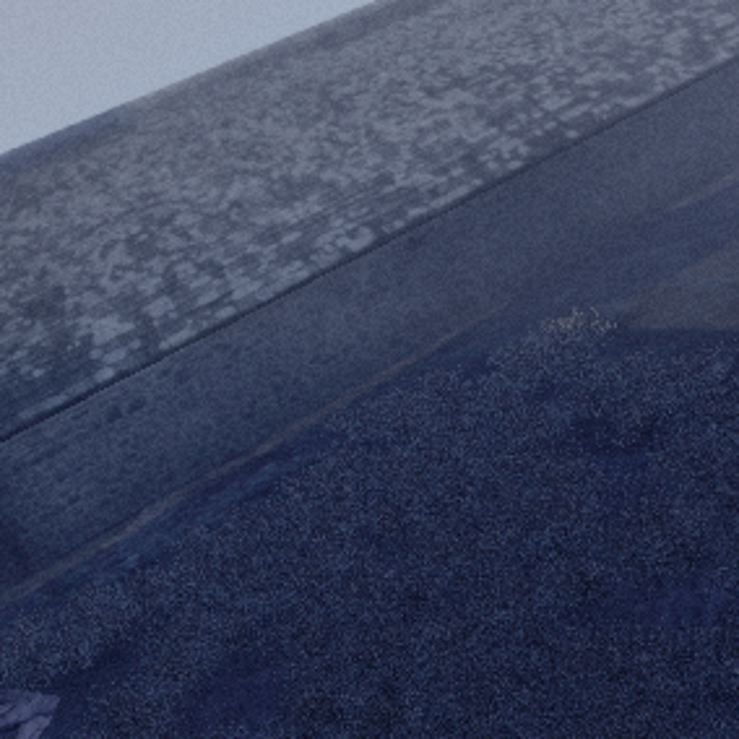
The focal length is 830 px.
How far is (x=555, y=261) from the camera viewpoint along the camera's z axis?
22418mm

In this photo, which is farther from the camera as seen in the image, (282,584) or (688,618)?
(282,584)

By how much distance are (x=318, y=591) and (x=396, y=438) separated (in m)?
4.95

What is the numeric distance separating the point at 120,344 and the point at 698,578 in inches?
504

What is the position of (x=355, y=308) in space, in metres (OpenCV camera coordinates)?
(-0.43, -1.51, 19.98)

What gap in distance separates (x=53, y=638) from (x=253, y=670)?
4.35 m

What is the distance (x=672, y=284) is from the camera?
17557mm

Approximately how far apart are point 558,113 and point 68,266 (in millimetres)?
13588

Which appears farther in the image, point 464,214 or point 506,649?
point 464,214

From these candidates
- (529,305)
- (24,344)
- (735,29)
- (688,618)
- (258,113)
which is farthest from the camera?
(735,29)

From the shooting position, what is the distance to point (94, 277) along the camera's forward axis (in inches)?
753

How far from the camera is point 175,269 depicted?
19.3 meters

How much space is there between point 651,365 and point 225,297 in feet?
31.3

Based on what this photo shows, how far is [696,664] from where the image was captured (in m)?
7.48

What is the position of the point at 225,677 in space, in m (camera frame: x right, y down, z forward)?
(-1.82, 3.74, 10.37)

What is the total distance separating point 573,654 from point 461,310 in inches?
557

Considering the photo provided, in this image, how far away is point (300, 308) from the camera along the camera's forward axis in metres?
19.4

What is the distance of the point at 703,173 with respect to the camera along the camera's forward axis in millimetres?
24418

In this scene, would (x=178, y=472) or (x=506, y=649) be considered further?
(x=178, y=472)

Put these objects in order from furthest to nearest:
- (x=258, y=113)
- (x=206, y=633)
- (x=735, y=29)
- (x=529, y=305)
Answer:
(x=735, y=29) → (x=258, y=113) → (x=529, y=305) → (x=206, y=633)

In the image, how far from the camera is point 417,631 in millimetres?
9176

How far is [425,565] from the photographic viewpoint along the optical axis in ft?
33.3

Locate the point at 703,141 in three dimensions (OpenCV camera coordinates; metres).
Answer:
(9.12, -6.44, 24.36)
